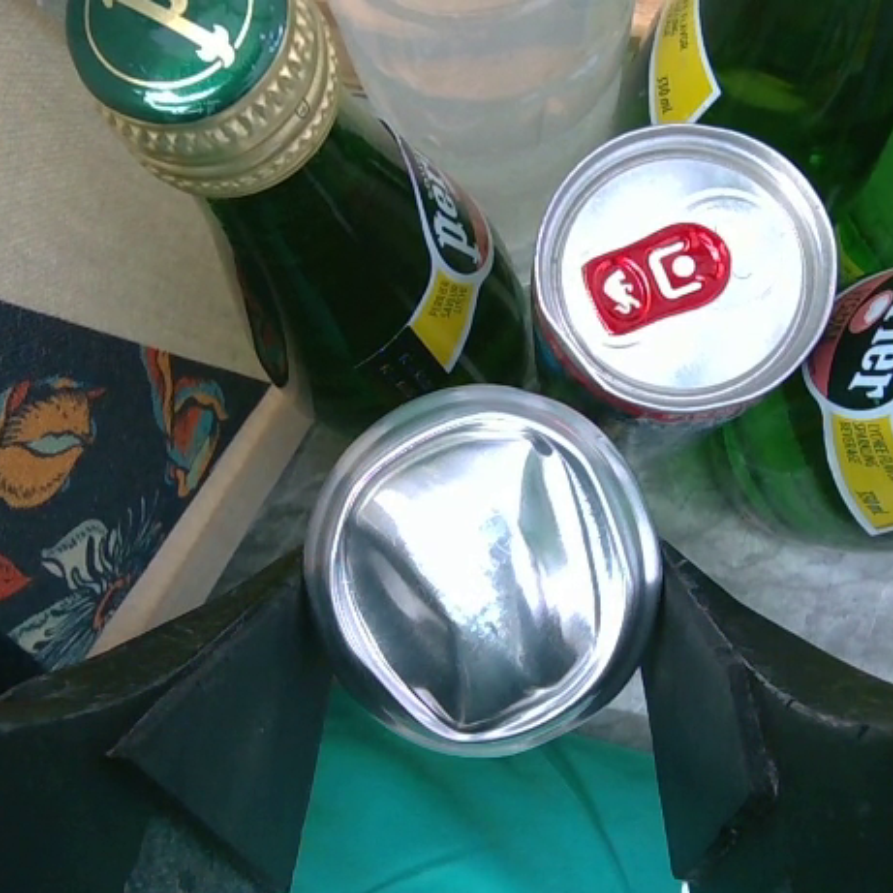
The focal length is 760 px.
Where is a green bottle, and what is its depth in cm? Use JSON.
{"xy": [380, 289], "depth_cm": 13.2}
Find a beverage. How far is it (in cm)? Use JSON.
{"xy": [799, 76], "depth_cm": 14.6}
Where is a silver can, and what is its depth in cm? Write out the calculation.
Pixel: (485, 570)
Endpoints: (416, 399), (548, 738)
Apparent size = √((548 - 416)² + (738 - 399)²) = 364 px
True size ≈ 5.6 cm
Distance = focal length · true size / apparent size = 760 · 5.6 / 364 = 11.7 cm
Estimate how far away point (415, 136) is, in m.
0.171
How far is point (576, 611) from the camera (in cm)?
11.3
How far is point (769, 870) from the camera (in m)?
0.071
